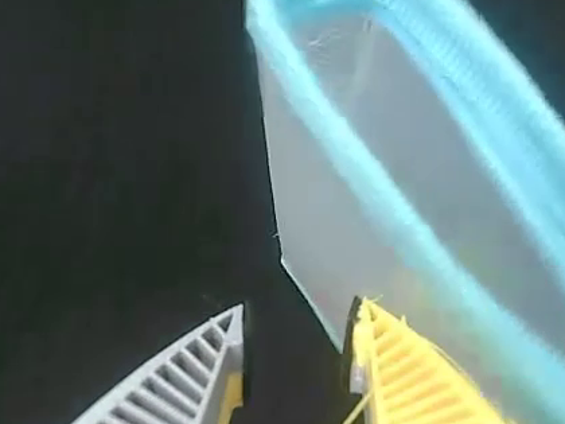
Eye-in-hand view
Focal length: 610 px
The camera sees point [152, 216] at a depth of 0.326m.
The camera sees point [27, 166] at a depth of 0.335m.
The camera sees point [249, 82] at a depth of 0.373m.
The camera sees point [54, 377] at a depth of 0.283m.
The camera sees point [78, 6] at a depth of 0.391m.
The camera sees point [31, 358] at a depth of 0.287m.
